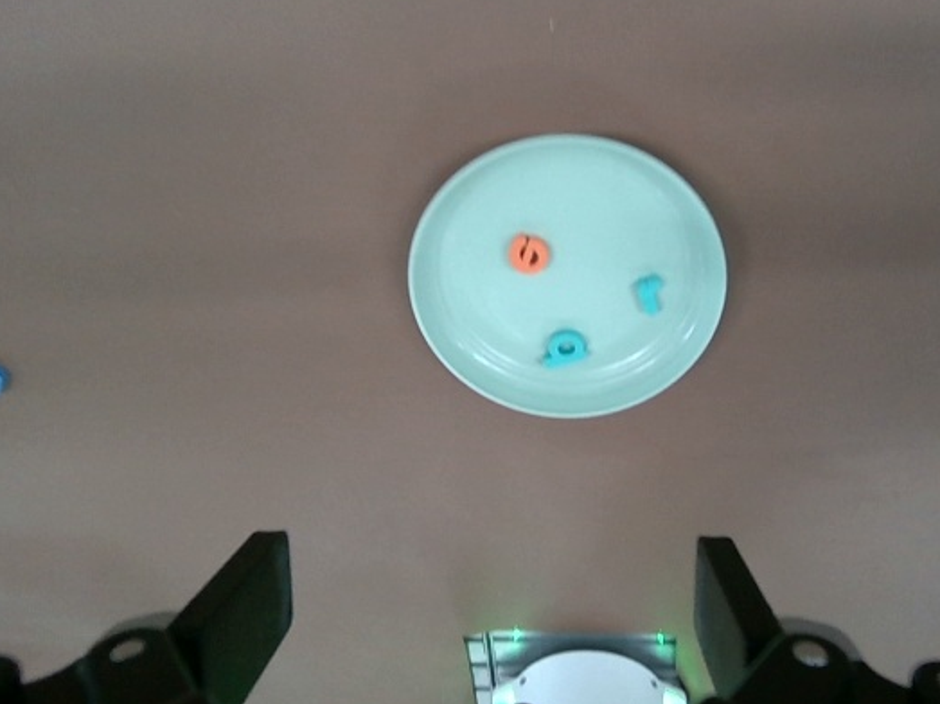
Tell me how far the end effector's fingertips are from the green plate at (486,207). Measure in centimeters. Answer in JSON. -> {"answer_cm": 29.6}
